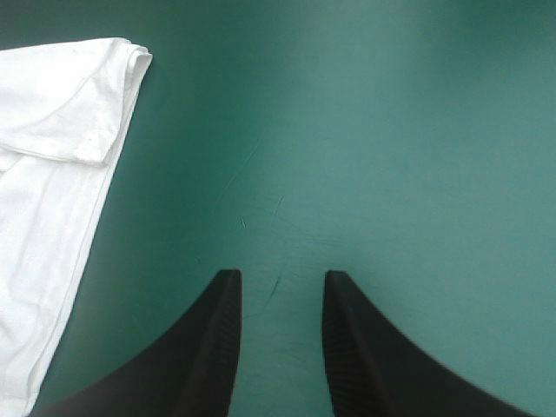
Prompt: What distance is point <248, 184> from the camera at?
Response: Somewhere near 349 millimeters.

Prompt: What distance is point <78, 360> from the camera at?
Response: Somewhere near 338 millimeters.

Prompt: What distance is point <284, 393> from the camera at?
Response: Somewhere near 314 millimeters.

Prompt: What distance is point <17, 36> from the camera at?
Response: Somewhere near 406 millimeters.

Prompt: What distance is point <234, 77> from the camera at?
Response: Somewhere near 370 millimeters.

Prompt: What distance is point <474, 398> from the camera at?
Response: Somewhere near 65 millimeters.

